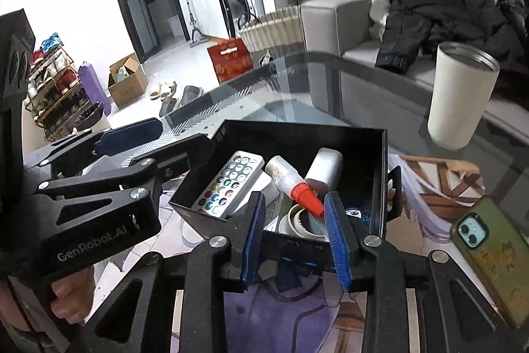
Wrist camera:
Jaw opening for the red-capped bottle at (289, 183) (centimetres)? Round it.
2 centimetres.
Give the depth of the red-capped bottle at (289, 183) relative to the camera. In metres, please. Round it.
0.21 metres.
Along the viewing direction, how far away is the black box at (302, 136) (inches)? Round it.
9 inches.
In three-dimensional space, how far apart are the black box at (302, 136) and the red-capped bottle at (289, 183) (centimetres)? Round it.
5 centimetres.
